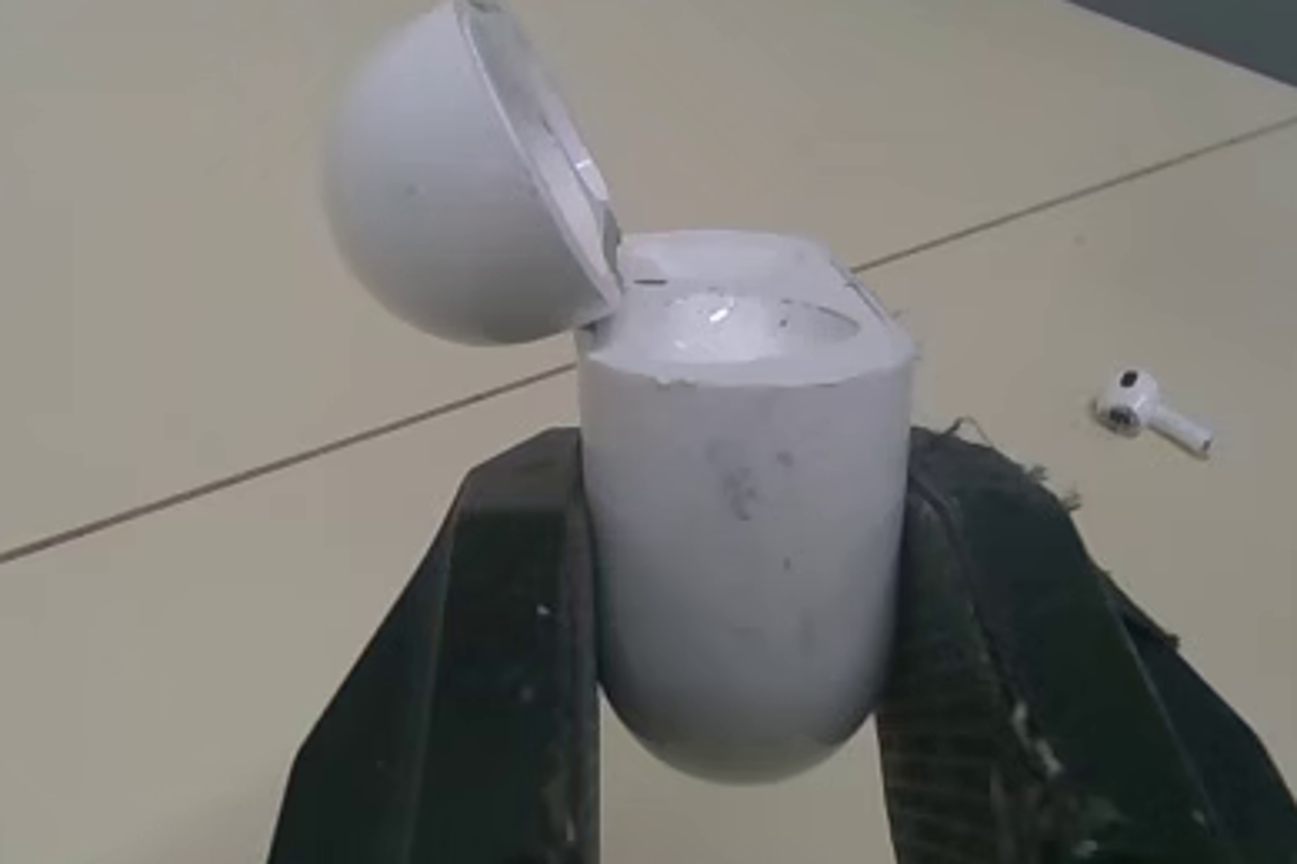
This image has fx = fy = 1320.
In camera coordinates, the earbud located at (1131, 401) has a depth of 33.0 centimetres.
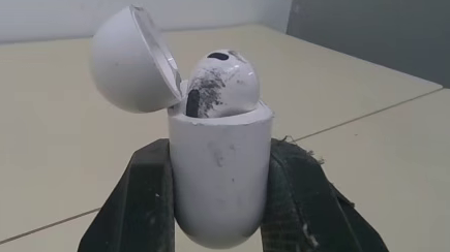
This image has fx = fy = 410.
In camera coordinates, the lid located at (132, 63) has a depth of 7.2 centimetres.
